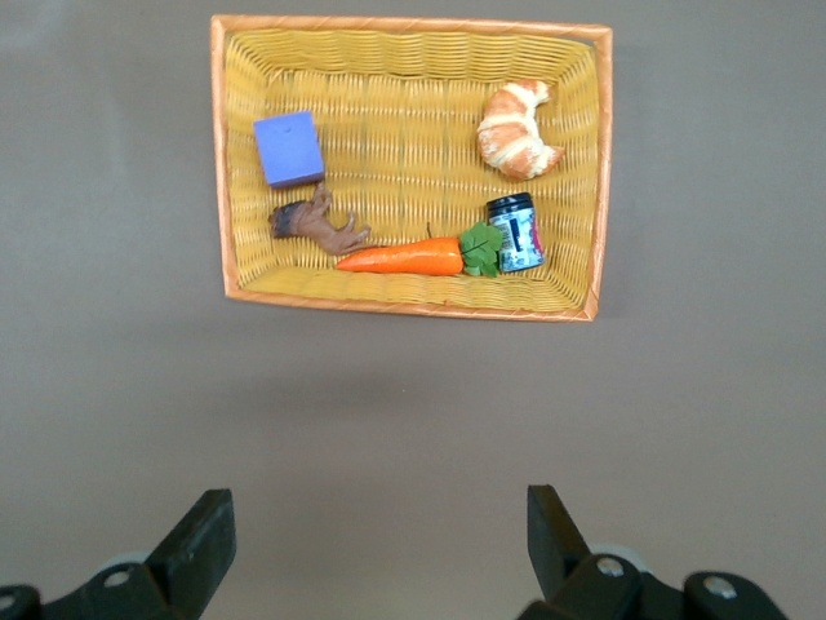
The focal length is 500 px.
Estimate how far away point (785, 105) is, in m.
0.524
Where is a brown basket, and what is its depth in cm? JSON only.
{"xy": [394, 89], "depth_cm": 55.1}
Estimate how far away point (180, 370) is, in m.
0.603
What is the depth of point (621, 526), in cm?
59.8
